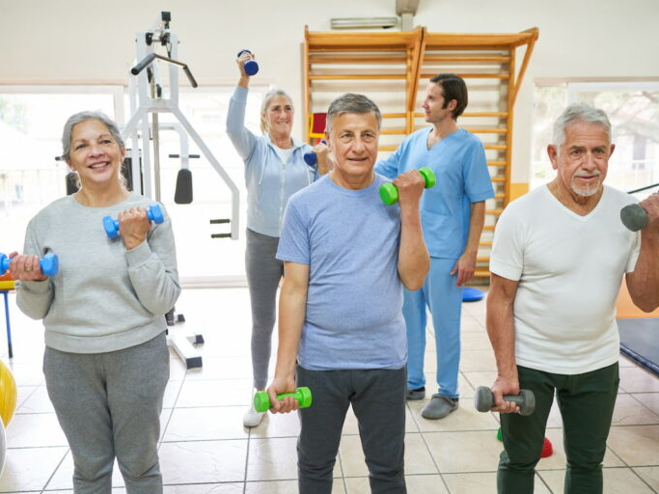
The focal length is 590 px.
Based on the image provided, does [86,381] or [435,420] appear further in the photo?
[435,420]

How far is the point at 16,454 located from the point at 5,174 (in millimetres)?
3680

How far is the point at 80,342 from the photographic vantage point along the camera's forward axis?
1462mm

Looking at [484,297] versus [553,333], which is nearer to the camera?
[553,333]

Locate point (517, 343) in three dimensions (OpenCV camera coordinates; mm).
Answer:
(495, 253, 1547)

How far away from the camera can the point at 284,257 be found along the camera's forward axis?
4.84ft

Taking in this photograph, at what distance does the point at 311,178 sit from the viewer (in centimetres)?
245

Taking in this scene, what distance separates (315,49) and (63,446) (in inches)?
145

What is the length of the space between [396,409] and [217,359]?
7.07 feet

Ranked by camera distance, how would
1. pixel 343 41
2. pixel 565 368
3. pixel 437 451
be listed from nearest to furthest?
1. pixel 565 368
2. pixel 437 451
3. pixel 343 41

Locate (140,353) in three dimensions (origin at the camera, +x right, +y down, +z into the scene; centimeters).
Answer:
(-49, 28, 153)

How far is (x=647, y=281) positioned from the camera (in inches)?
57.1

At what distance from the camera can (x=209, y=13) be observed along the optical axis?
16.2ft

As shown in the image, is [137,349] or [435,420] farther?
[435,420]

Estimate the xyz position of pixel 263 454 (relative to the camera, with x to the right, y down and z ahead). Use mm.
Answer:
(-264, 837, 2356)

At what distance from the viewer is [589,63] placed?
5.15 metres

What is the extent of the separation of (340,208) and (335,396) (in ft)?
1.55

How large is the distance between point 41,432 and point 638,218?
98.2 inches

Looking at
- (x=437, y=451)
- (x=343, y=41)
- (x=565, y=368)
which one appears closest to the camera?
(x=565, y=368)

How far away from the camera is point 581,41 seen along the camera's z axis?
5.11 m

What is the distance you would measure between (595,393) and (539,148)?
466cm

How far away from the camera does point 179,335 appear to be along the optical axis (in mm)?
3743

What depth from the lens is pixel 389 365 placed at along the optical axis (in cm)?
148
